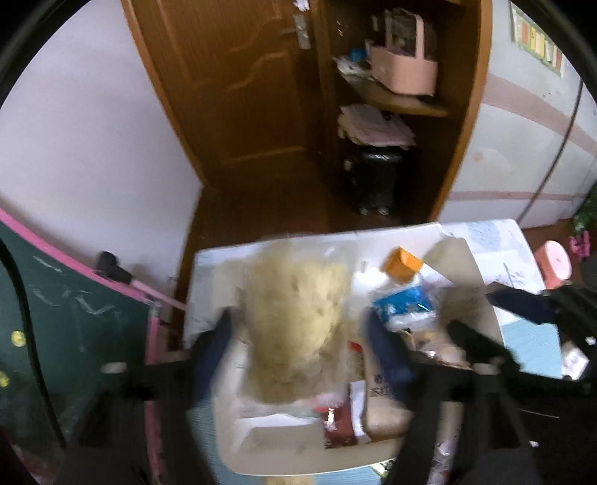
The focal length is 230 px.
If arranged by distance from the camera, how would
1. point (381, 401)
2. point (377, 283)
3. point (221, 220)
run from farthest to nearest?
point (221, 220)
point (377, 283)
point (381, 401)

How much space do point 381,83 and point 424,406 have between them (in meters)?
0.929

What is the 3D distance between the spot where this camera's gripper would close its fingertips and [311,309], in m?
0.043

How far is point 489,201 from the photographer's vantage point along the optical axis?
76.9cm

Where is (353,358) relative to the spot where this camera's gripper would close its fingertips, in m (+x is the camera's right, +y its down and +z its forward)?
(0.061, 0.078, 0.091)

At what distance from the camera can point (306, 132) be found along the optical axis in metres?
1.164

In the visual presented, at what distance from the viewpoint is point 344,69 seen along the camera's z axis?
0.704m

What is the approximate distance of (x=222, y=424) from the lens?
165 mm

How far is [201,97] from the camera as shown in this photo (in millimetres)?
907

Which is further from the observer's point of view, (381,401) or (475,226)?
(475,226)

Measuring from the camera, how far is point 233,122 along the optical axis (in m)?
1.069

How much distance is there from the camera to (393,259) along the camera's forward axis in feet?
0.921

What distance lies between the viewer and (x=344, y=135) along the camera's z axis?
1.053 metres

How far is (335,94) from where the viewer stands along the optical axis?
93.6 cm

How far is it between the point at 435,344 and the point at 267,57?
1.192m

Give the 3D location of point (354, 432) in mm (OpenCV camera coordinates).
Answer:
(59, 185, 177)

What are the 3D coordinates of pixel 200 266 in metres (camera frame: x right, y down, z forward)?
(-0.160, 0.022, 0.360)

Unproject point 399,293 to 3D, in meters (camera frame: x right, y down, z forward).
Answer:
(0.123, 0.049, 0.254)

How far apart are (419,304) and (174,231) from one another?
1.142m

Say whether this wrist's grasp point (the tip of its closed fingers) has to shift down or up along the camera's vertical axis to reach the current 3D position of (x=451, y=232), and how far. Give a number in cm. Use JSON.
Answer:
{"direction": "up", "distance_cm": 7.0}

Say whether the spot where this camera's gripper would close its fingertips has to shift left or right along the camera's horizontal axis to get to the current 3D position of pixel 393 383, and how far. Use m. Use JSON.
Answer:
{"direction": "right", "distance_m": 0.033}

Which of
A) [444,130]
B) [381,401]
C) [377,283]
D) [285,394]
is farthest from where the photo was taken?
[444,130]

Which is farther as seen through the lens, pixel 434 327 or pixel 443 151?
pixel 443 151

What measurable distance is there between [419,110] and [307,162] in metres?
0.882

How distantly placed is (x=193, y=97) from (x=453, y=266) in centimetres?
128.1

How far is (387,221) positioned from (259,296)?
3.880 ft

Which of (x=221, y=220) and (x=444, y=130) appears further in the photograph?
(x=221, y=220)
